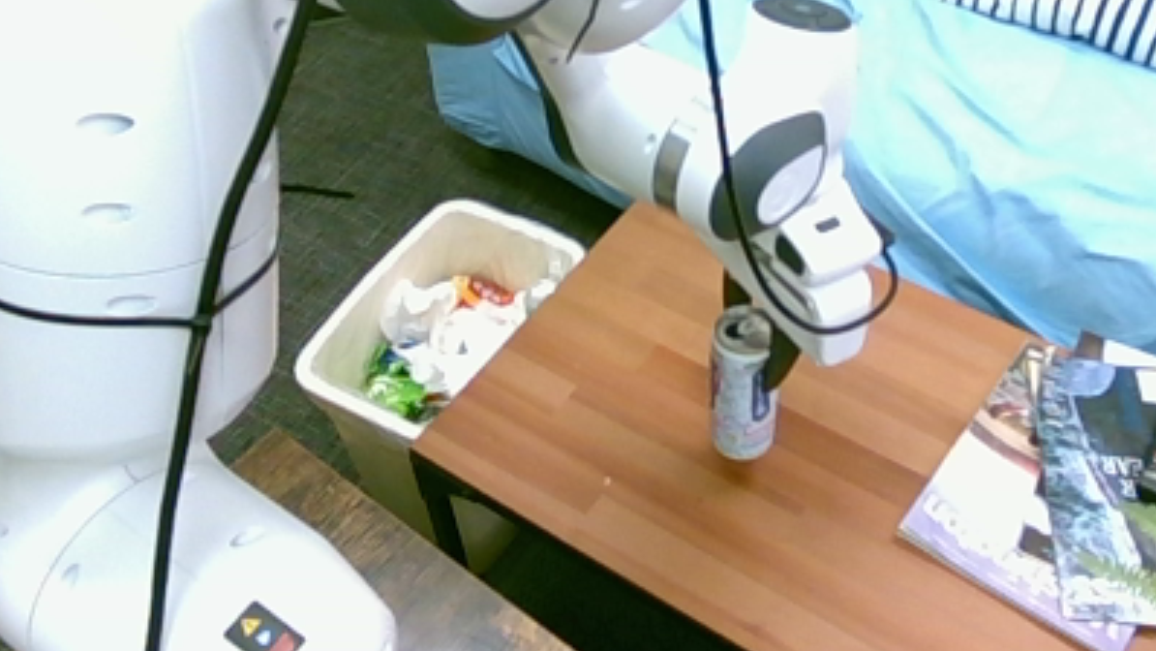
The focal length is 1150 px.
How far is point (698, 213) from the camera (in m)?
0.74
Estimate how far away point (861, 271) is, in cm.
83.5
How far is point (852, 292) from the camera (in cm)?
83.0
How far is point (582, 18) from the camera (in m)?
0.54
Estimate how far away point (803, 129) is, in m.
0.74
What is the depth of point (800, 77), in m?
0.74
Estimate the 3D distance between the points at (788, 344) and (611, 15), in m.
0.45
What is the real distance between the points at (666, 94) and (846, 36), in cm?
12.7
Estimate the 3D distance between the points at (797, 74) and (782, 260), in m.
0.15
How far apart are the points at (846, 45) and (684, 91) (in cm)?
11.4
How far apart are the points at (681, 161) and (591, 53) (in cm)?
16.3
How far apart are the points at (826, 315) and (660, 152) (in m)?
0.19
